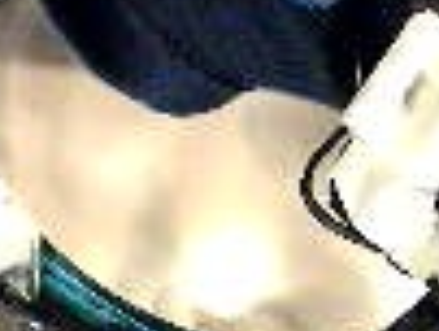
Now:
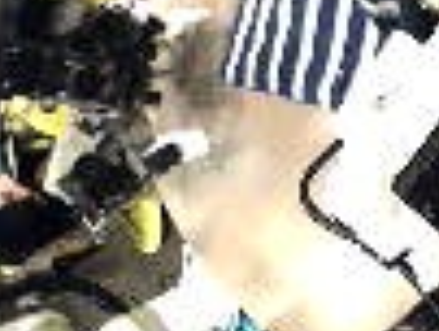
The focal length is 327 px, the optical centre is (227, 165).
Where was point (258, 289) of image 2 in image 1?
[44, 187]
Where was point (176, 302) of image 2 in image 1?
out of view
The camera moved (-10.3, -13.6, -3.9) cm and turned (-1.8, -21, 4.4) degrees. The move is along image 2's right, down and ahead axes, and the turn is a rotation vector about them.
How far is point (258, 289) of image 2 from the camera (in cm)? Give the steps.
Same point in image 1: (44, 187)
Lens distortion: too large to triangulate
Estimated depth ≈ 40.3 cm
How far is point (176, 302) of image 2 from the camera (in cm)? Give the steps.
Same point in image 1: out of view, so can't triangulate
Estimated depth ≈ 49.7 cm
